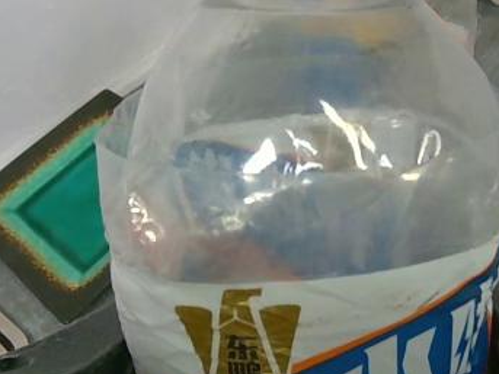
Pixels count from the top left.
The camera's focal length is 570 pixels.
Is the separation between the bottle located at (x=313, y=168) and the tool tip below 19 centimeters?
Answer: Yep.
